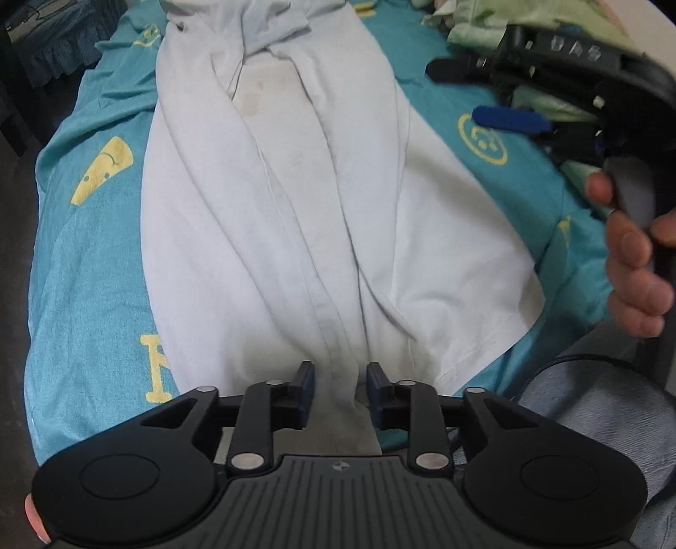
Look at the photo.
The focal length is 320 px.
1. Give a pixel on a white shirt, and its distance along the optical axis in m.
column 296, row 203, 0.22 meters
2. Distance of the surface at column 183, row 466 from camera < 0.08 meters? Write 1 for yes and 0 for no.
1
